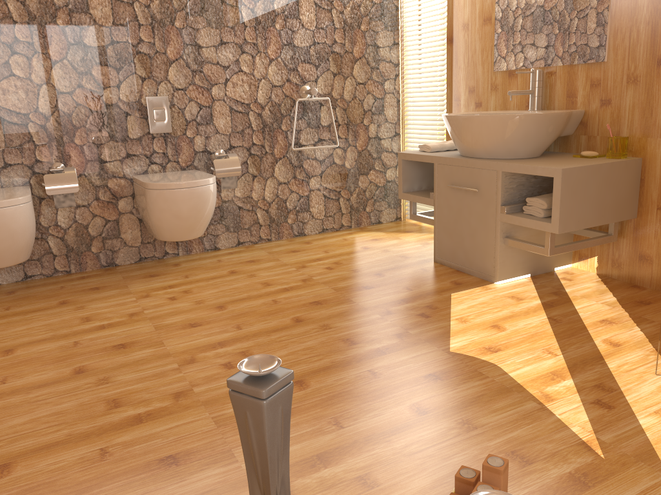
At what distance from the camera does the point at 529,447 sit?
1.45 metres

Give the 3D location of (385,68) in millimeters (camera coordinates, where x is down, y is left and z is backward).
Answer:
(-1195, -368, -3820)

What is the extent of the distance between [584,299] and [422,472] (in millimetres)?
1418

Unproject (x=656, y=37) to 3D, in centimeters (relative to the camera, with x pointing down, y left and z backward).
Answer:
(-86, -134, -234)

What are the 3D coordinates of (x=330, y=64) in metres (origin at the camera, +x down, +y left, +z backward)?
(-1.16, 0.00, -3.63)

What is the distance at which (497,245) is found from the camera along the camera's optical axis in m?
2.64

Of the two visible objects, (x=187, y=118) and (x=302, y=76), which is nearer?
(x=187, y=118)

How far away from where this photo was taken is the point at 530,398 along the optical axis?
1.67 metres

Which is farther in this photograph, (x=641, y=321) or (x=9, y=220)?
(x=9, y=220)

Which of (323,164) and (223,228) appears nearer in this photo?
(223,228)

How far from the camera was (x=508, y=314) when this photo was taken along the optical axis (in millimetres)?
2313

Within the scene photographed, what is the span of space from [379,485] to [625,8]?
2240 millimetres

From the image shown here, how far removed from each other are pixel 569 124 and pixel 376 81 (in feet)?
4.83

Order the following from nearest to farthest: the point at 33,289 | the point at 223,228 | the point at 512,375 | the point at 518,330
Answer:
the point at 512,375 → the point at 518,330 → the point at 33,289 → the point at 223,228

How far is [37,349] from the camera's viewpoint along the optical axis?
7.15 feet

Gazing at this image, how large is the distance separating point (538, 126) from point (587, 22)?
552mm

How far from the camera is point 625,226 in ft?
8.53

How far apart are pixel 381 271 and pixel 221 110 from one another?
1.36 metres

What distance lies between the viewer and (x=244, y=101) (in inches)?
134

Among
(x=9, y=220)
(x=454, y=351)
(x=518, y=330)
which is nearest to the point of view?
(x=454, y=351)

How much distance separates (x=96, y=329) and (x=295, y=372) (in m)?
0.96

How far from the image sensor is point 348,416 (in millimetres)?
1623

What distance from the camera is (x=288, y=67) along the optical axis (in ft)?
11.5
